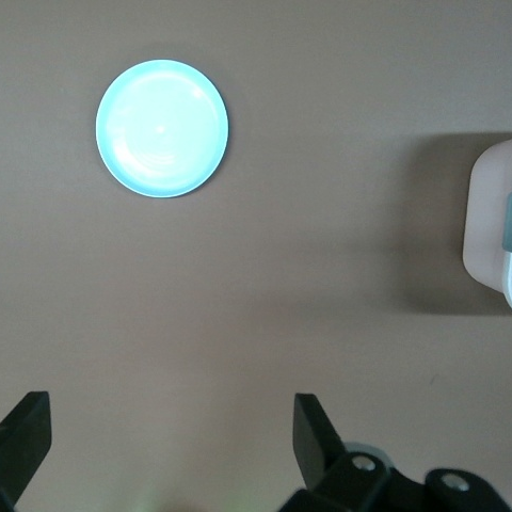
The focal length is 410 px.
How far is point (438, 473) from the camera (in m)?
0.100
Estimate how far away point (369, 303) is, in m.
0.611
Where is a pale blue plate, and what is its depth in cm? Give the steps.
Location: (162, 116)
Endpoints: (162, 60), (162, 196)
Span in the image = 196 − 60 = 136 px
Physical span ≈ 18.5 cm
Depth = focal length × physical span / span in the image = 410 × 18.5 / 136 = 55.8 cm
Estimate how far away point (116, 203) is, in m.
0.611
